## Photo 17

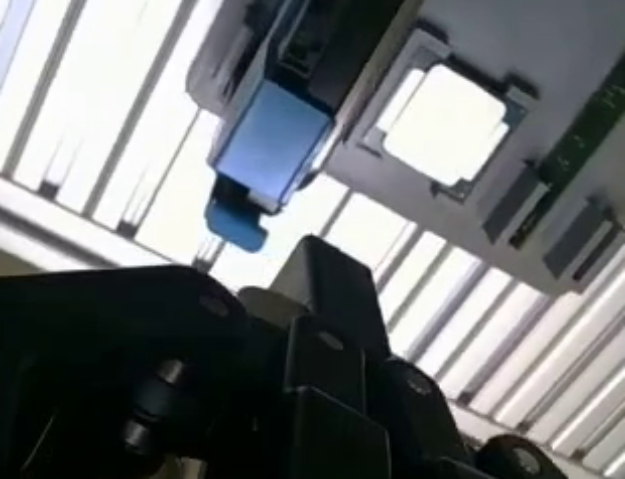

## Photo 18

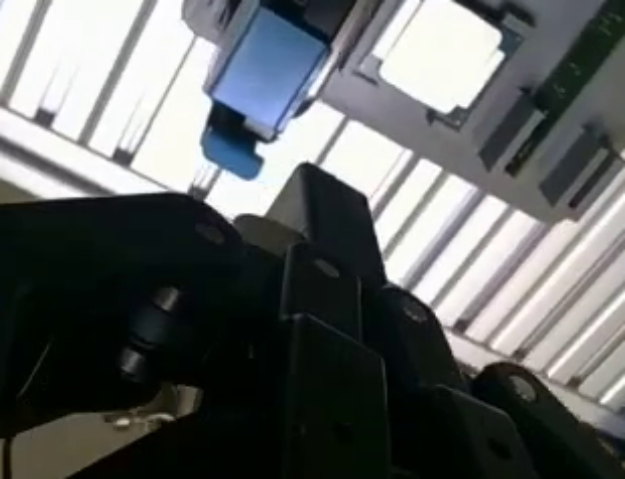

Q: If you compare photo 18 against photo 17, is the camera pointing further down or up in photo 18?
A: down
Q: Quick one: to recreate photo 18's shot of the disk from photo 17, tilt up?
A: no
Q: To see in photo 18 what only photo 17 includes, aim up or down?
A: up
